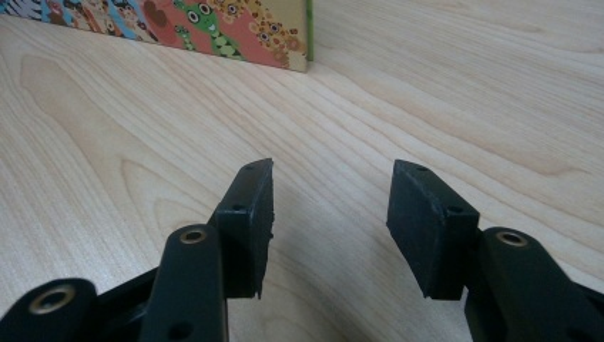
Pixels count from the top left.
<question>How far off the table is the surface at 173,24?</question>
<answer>15 millimeters.</answer>
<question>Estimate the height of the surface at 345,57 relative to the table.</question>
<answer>0 millimeters.</answer>
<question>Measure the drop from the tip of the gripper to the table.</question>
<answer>16 millimeters.</answer>
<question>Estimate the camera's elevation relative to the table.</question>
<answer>112 millimeters.</answer>
